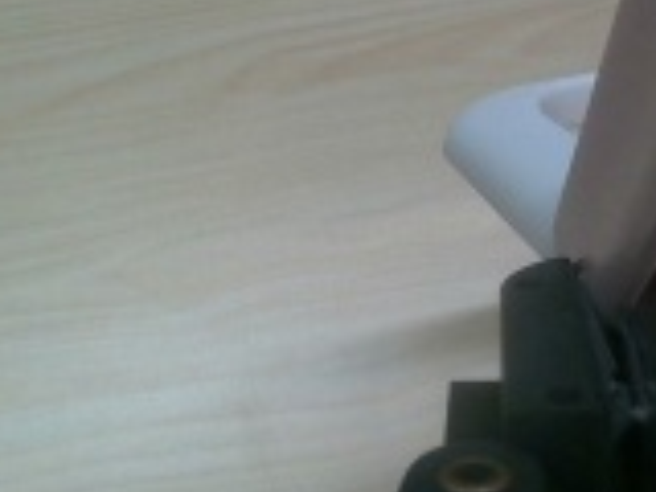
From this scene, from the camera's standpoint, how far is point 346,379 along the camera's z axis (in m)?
0.319

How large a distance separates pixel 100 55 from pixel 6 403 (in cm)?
12.8

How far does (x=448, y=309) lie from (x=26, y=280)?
14.6 cm

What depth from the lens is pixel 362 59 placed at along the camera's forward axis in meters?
0.349

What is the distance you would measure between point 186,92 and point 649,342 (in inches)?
11.05

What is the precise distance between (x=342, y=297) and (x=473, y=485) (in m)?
0.255

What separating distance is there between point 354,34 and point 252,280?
0.103 meters

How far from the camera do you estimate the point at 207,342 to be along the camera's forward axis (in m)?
0.323

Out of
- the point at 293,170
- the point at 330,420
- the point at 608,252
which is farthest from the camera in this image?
the point at 293,170

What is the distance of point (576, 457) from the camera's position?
3.02 inches

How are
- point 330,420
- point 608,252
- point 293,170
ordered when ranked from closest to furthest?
point 608,252
point 330,420
point 293,170

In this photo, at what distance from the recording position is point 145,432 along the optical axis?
1.038 ft

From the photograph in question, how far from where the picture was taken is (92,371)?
0.322 meters

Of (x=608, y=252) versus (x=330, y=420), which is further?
(x=330, y=420)

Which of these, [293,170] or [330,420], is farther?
[293,170]

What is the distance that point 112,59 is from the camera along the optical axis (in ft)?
1.148

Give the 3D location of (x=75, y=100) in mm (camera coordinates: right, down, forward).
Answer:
(-88, -52, 346)

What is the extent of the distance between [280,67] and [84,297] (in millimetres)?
109

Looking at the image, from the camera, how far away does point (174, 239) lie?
33.3 cm

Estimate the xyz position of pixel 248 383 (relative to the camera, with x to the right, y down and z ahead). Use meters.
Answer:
(-0.026, 0.048, 0.319)

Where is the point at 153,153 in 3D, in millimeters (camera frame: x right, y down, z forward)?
(-60, -33, 341)

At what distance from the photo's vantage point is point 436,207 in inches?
13.13
